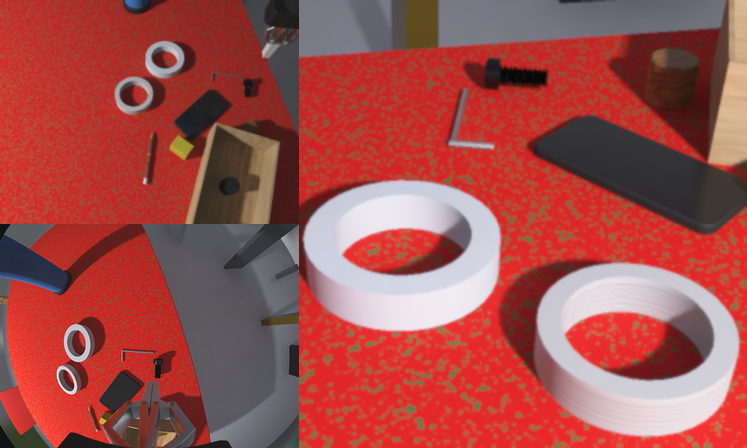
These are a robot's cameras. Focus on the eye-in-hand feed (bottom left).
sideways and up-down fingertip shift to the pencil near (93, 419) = Left 227 millimeters / down 235 millimeters
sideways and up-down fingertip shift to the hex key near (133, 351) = Left 57 millimeters / up 22 millimeters
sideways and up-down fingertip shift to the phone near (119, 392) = Left 104 millimeters / down 95 millimeters
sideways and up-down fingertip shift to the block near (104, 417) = Left 159 millimeters / down 188 millimeters
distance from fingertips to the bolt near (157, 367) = 124 millimeters
